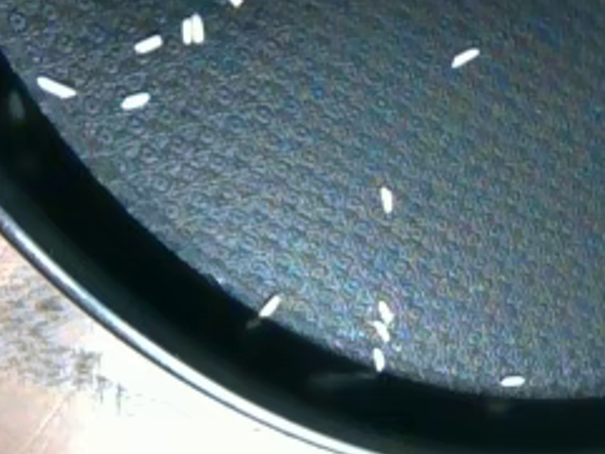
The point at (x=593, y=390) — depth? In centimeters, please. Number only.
22.1
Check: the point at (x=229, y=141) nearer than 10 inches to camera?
Yep.
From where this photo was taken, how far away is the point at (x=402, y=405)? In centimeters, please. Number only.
20.7
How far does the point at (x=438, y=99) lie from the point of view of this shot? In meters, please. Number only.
0.192
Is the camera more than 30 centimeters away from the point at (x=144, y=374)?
Nope.
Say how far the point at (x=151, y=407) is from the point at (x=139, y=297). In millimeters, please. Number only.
37
